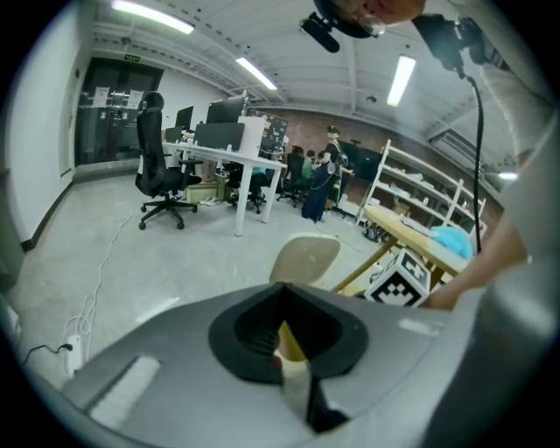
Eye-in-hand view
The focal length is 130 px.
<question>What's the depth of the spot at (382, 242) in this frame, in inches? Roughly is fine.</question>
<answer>about 85 inches</answer>
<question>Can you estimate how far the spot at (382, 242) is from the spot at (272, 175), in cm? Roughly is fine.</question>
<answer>about 239 centimeters</answer>
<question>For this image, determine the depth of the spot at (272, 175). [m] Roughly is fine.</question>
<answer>about 1.87 meters</answer>
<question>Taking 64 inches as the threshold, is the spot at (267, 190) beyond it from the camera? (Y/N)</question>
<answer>Y</answer>
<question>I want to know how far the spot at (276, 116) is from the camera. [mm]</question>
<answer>about 1018 millimeters</answer>
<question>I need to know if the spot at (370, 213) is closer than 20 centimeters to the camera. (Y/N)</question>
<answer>N</answer>
